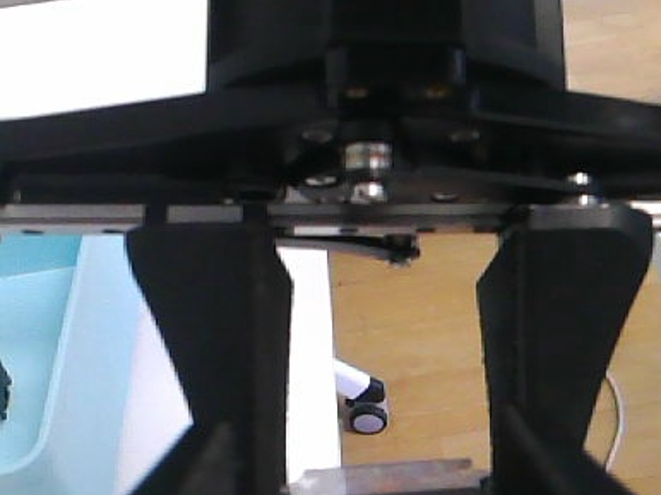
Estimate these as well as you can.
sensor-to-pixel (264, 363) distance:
5.4 inches
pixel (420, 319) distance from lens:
61.7 inches
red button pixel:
not in view
